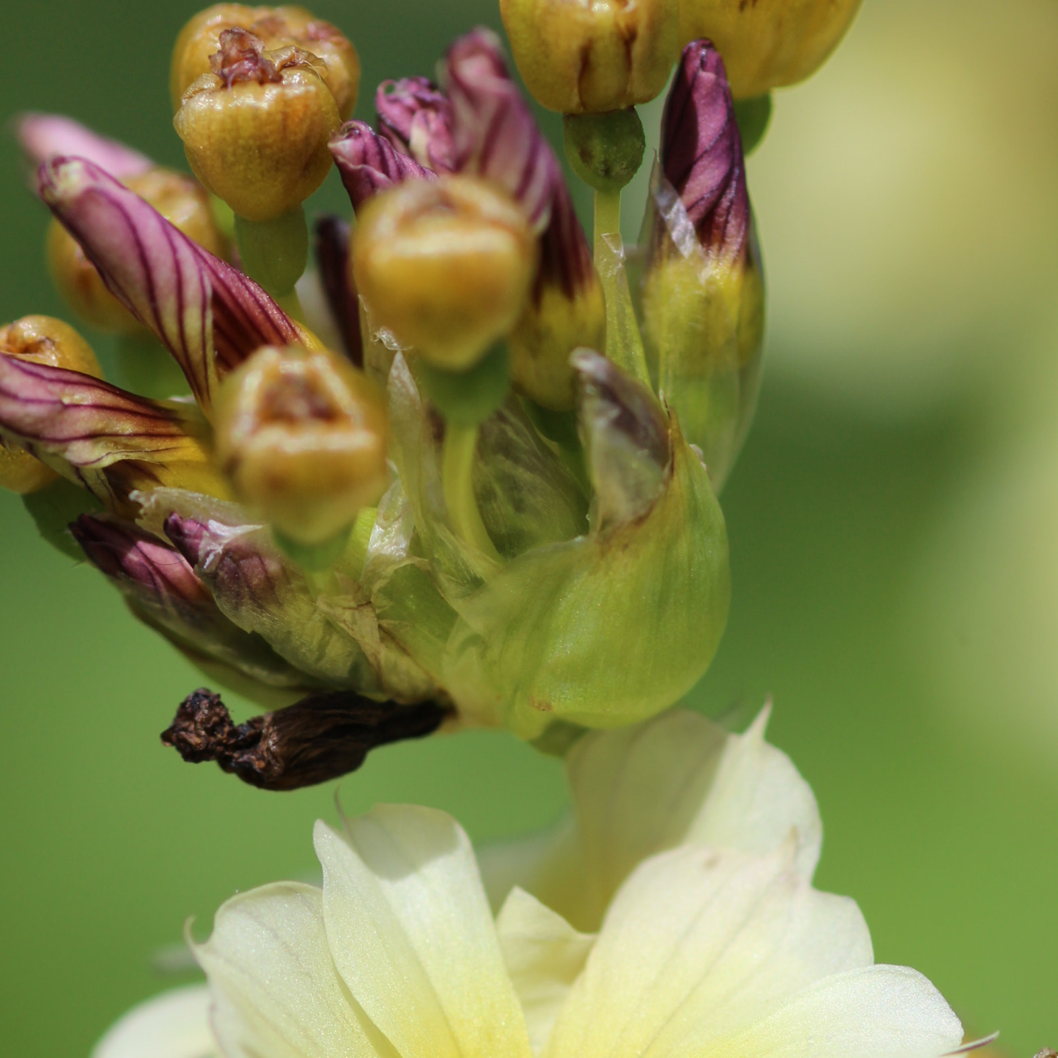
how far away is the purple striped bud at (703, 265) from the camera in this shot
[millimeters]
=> 79 mm
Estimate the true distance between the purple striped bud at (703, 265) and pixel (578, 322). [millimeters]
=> 5 mm
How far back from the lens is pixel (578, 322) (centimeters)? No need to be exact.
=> 8 cm
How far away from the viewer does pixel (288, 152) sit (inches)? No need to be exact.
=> 3 in
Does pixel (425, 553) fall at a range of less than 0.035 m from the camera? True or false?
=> False
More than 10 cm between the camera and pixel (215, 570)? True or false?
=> False
